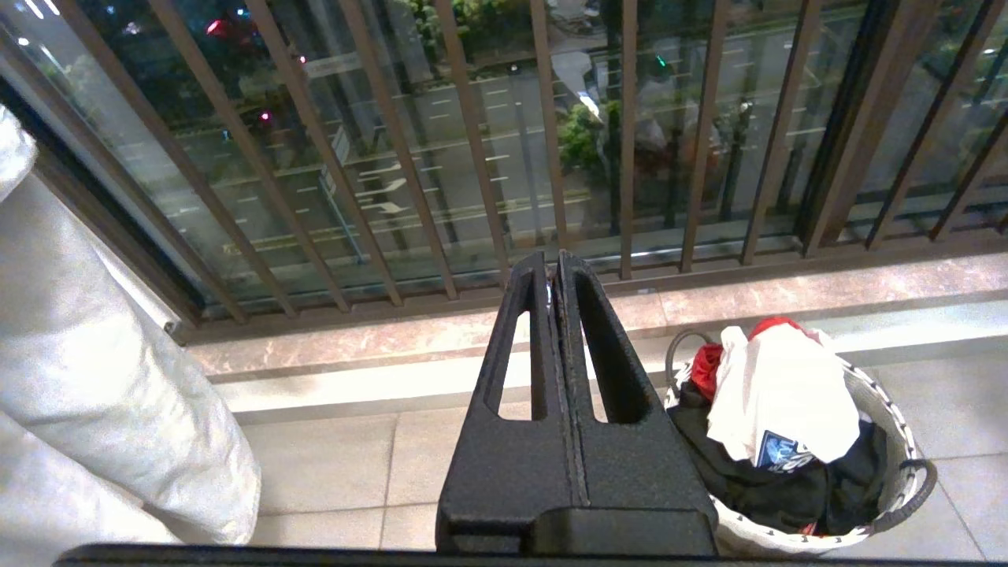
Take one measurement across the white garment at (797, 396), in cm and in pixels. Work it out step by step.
True size: about 20.9 cm
Opposite edges: (714, 396), (850, 396)
Size in the image = 850 - 714 = 136 px
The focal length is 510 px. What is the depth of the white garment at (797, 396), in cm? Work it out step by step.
Distance from the camera = focal length * true size / size in the image = 510 * 20.9 / 136 = 78.4 cm
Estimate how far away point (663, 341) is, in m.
1.131
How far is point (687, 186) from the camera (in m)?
0.964
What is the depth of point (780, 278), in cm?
110.8
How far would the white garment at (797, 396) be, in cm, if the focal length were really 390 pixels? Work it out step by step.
Distance from the camera = focal length * true size / size in the image = 390 * 20.9 / 136 = 59.9 cm
